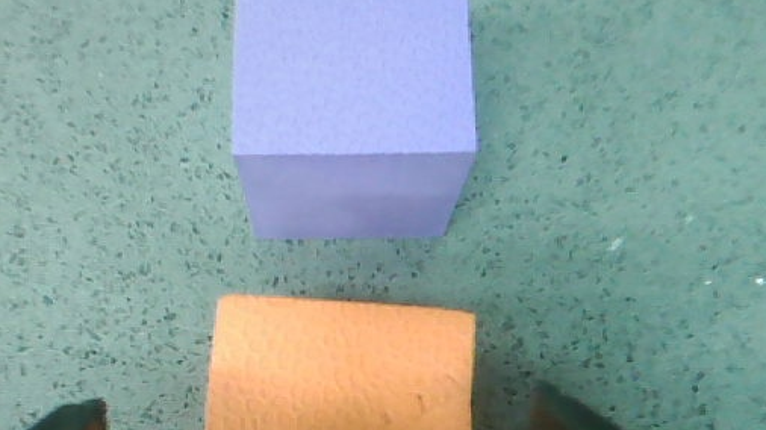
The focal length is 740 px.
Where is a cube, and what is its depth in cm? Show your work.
Location: (353, 133)
Edges: (233, 91), (473, 91)
Size in pixels = 473 - 233 = 240 px
Actual size ≈ 6.0 cm
Depth = focal length * actual size / size in pixels = 740 * 6.0 / 240 = 18.5 cm
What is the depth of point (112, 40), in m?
0.27
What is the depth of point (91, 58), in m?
0.26
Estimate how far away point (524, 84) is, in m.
0.25
